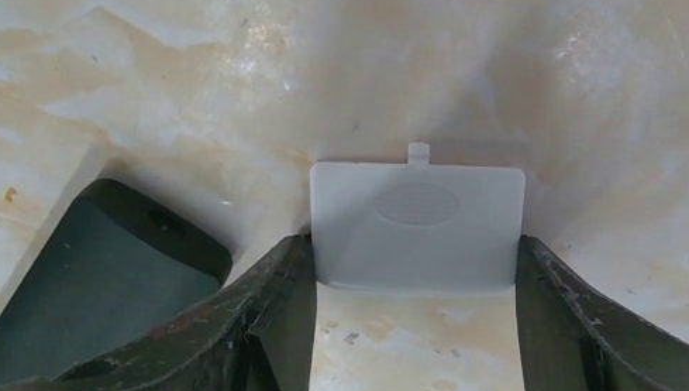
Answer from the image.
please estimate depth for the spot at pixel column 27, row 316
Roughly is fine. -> 0.16 m.
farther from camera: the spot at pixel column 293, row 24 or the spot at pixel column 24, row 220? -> The spot at pixel column 24, row 220.
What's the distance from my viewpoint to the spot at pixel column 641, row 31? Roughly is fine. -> 0.12 m.
